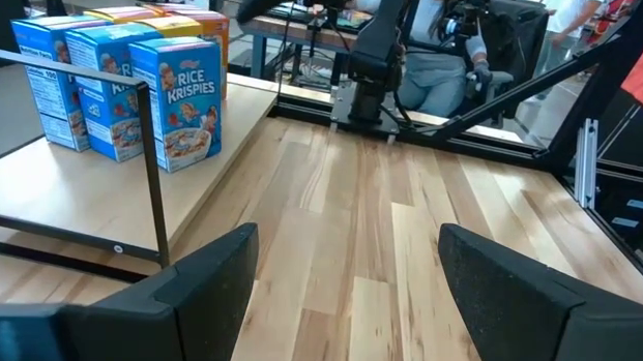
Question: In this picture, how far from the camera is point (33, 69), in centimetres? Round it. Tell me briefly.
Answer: In camera coordinates, point (33, 69) has a depth of 31 cm.

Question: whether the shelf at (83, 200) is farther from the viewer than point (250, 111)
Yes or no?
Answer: no

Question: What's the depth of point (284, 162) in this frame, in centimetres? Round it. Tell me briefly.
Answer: The estimated depth of point (284, 162) from the camera is 49 cm.

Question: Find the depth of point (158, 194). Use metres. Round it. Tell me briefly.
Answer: The camera is separated from point (158, 194) by 0.23 m.

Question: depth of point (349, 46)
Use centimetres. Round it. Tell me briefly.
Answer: The z-distance from the camera to point (349, 46) is 151 cm.

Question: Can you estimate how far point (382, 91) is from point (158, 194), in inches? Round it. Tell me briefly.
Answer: Point (158, 194) and point (382, 91) sit about 17 in from each other.

